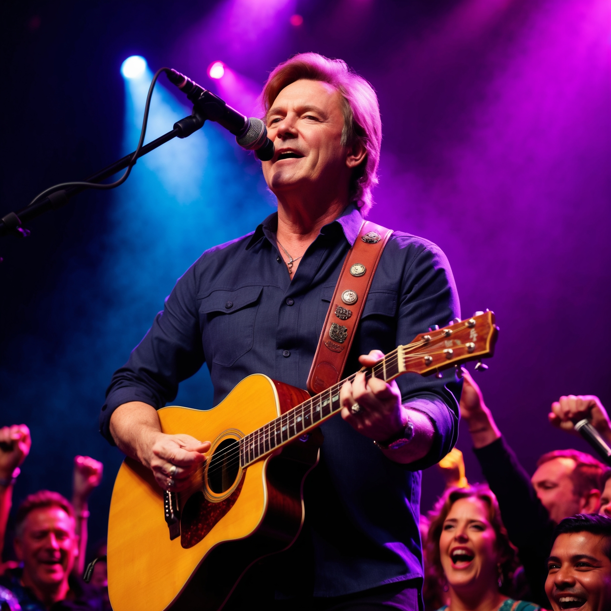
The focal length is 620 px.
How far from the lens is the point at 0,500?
171 inches

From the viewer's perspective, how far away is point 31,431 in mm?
6695

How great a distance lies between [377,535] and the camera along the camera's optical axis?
181 cm

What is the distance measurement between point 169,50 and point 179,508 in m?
5.61

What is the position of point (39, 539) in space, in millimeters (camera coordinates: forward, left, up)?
(4746, 2024, -1788)

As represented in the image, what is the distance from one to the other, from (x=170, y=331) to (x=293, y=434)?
997mm

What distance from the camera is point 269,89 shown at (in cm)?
285

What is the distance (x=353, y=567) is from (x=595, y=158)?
5317mm

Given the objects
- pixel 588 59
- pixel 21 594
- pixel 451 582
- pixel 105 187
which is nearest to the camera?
pixel 105 187

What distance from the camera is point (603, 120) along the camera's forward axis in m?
5.84

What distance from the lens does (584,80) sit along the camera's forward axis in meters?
5.94

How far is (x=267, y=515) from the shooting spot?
1.70 meters

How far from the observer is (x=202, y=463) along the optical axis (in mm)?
2131

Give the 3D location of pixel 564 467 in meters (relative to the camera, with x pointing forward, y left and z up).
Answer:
(4.33, -1.80, -1.12)

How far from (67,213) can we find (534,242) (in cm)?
479

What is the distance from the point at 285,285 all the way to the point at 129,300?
4837 millimetres

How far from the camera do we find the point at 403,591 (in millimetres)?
1803

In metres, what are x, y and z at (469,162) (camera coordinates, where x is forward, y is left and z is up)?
(6.28, -1.66, 1.44)

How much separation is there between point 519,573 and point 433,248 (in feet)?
8.60

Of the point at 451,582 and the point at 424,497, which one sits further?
the point at 424,497

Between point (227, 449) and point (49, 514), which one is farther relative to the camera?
point (49, 514)

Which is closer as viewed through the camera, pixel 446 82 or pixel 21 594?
pixel 21 594

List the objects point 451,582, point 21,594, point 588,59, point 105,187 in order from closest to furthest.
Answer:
point 105,187 → point 451,582 → point 21,594 → point 588,59
